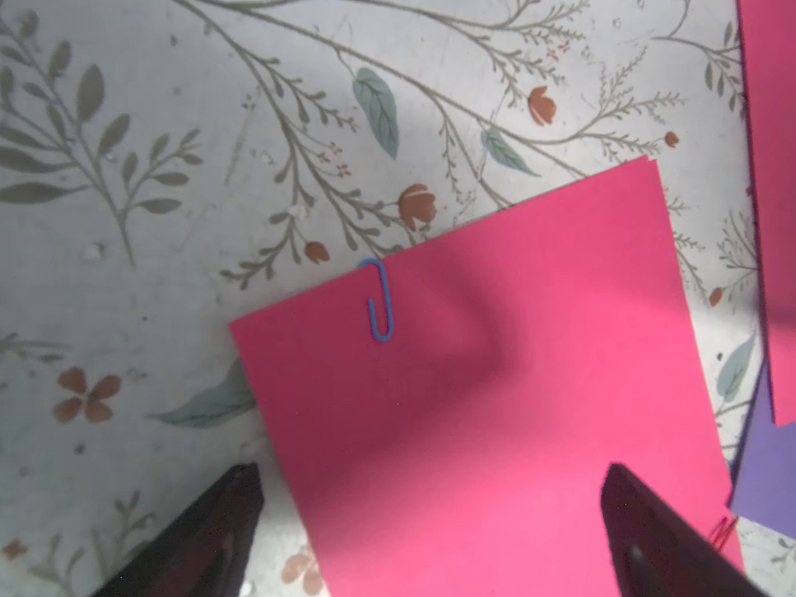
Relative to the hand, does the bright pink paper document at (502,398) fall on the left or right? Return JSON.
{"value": "right"}
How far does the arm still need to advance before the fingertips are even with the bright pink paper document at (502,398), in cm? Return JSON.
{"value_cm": 3.0}
